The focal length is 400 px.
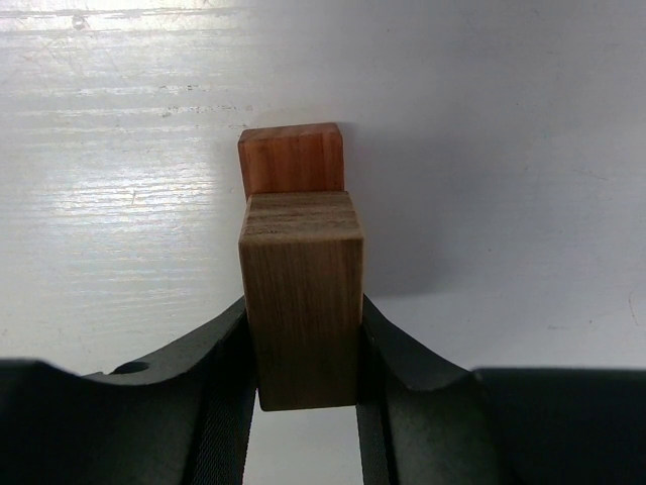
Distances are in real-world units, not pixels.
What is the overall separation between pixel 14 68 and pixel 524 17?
0.14 metres

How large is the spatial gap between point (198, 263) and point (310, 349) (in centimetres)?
5.9

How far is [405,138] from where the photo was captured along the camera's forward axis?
12.6 cm

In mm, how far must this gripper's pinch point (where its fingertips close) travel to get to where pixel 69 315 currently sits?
91

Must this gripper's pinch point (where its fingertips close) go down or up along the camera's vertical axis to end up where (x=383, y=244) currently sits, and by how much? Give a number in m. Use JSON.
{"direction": "up", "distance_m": 0.018}

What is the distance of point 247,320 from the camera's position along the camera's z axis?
103 millimetres

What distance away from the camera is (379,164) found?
129mm

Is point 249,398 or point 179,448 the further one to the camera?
point 249,398

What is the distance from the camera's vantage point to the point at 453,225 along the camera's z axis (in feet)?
0.47

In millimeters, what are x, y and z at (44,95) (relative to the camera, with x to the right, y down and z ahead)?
(-79, -43, 112)

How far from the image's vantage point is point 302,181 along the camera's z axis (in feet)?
0.38

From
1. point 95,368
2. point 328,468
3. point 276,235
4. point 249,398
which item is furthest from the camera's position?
point 328,468

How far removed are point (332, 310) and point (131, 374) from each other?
50 millimetres

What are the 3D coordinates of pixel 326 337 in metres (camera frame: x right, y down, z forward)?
(0.001, 0.025, 0.105)

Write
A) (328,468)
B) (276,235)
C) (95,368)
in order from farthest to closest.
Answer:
(328,468)
(95,368)
(276,235)

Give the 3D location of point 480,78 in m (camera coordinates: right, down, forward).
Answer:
(0.048, -0.050, 0.118)

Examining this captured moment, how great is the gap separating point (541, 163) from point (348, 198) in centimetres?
7.2

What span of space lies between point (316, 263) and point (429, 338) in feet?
0.31

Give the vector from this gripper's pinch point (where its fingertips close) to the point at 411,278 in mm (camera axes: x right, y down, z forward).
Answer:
(40, -5, 3)

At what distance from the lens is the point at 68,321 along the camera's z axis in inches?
5.95

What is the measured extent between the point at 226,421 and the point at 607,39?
14.8 centimetres

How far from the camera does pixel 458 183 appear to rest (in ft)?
0.44

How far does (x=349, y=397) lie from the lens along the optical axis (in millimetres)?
116

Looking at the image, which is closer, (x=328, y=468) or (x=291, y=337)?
(x=291, y=337)

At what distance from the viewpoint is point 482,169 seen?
0.434 ft

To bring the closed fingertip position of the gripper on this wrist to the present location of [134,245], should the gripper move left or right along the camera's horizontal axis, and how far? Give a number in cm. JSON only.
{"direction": "left", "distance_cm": 5.9}

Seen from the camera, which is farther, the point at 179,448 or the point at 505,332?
the point at 505,332
